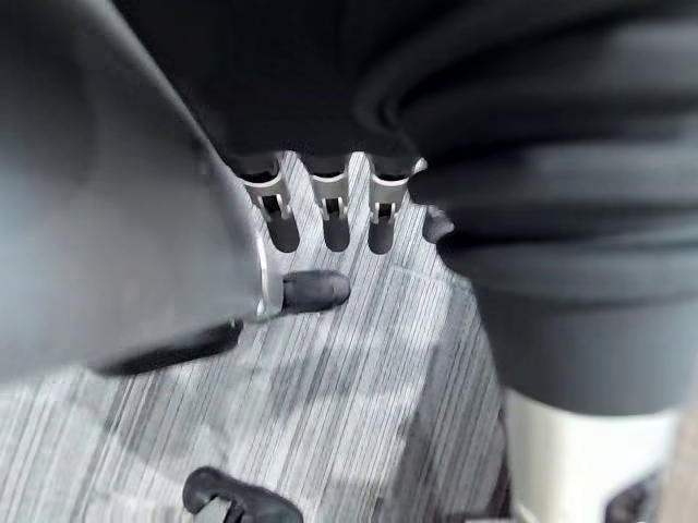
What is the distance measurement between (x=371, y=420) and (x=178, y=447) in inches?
12.20

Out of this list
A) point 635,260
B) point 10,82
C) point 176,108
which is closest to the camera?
point 635,260

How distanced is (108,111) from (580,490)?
0.164m

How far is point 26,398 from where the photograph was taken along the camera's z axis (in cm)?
51.9

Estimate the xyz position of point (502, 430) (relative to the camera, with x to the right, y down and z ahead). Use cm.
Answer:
(24.1, 26.7, 55.4)

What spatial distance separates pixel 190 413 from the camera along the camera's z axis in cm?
52.9

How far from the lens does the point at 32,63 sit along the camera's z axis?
79mm

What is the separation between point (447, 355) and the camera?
55.9 centimetres

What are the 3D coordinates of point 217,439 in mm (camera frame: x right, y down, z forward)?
(-225, 269, 529)

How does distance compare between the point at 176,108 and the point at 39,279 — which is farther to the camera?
the point at 176,108

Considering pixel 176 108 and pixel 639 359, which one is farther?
pixel 176 108

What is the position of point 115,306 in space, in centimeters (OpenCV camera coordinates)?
(-8.9, 1.3, 12.2)

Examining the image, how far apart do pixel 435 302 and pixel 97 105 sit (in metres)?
0.519

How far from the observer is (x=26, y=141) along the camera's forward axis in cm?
8.1

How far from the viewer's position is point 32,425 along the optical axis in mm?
516

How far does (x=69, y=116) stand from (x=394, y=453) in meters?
0.587

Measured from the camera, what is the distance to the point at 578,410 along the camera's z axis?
0.212ft

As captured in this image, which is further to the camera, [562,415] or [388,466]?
[388,466]

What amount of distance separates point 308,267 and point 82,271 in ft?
1.466

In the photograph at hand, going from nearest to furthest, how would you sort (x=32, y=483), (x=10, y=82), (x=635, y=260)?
(x=635, y=260) → (x=10, y=82) → (x=32, y=483)

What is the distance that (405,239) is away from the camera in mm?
563

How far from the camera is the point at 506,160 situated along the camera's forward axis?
5.3cm

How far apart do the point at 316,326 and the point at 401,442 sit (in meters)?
0.239
